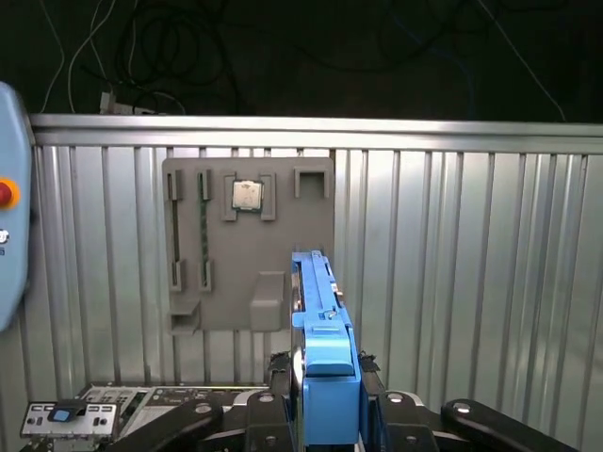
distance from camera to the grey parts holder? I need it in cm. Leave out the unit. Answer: 45.3
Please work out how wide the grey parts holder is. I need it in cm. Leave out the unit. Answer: 20.1
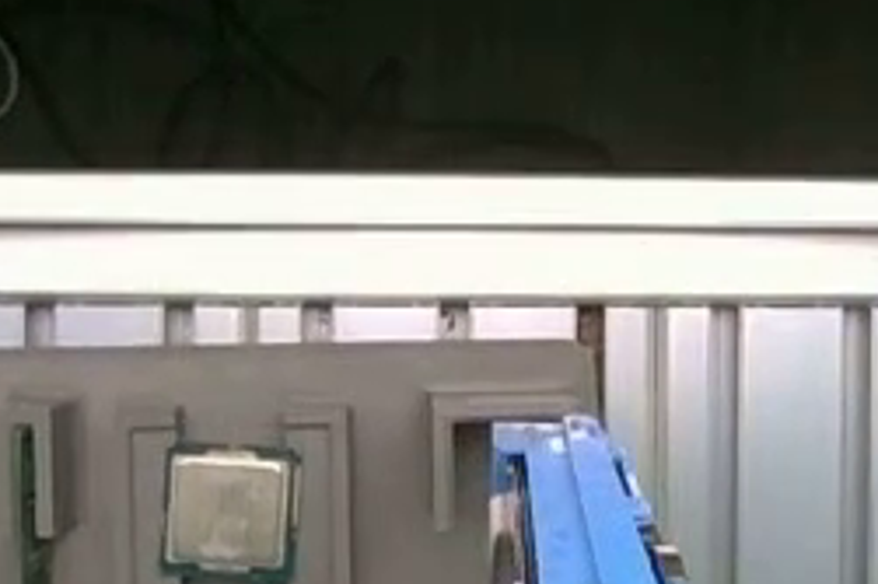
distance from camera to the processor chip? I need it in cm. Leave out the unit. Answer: 37.9
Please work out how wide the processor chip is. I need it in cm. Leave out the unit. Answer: 3.4
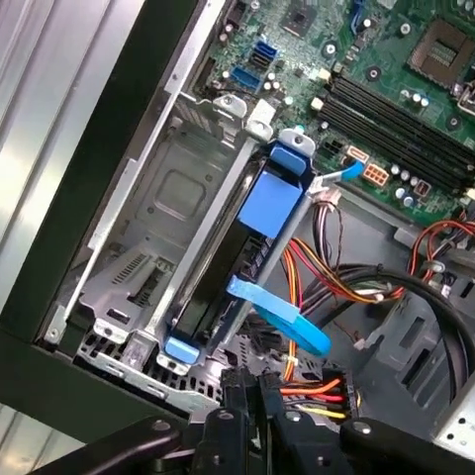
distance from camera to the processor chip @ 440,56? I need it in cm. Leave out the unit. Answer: 30.4
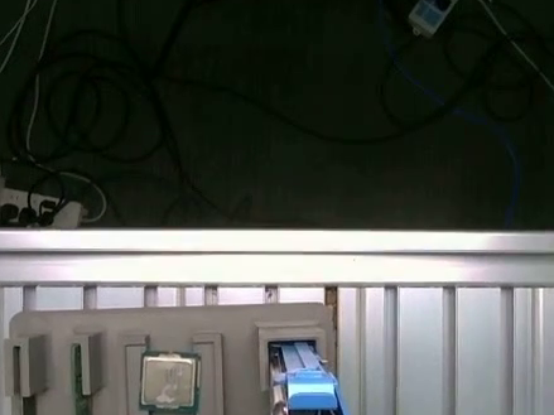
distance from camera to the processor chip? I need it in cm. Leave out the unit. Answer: 30.5
